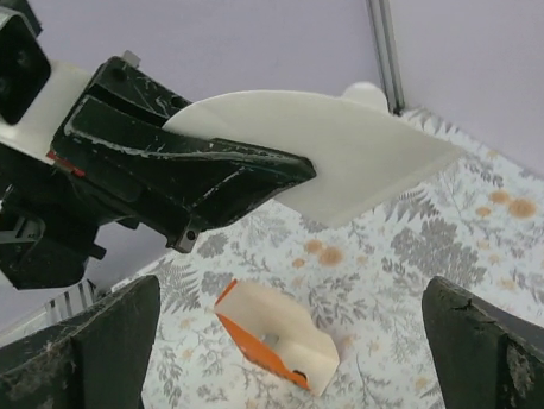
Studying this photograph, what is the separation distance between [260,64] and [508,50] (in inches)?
15.84

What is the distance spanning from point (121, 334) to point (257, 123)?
5.10 inches

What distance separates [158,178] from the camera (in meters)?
0.254

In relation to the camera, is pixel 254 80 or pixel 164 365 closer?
pixel 164 365

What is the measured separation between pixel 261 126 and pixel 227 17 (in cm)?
61.3

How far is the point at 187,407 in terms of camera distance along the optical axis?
64.6 centimetres

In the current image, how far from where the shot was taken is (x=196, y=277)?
81.9cm

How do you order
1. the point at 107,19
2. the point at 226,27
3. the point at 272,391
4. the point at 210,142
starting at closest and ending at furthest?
the point at 210,142, the point at 272,391, the point at 107,19, the point at 226,27

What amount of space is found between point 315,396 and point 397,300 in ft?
0.586

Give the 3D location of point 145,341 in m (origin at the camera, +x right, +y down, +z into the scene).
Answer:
(-0.037, 0.040, 0.136)

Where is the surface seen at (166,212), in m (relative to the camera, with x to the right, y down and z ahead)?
(-0.060, 0.005, 0.272)

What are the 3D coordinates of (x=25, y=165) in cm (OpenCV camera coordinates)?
(-15.6, -2.4, 30.3)

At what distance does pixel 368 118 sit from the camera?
0.643 ft

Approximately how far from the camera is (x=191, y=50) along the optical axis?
77.3cm

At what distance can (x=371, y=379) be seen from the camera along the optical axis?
585 millimetres

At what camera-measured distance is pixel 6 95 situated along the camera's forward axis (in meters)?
0.227

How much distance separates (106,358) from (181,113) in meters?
0.150

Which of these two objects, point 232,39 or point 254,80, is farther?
point 254,80

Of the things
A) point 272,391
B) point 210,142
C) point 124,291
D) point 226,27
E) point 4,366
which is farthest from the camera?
point 226,27

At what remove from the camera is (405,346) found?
0.602 m

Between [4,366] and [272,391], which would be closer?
[4,366]

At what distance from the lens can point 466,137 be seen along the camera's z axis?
842 mm

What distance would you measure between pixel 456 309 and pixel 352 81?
0.878m
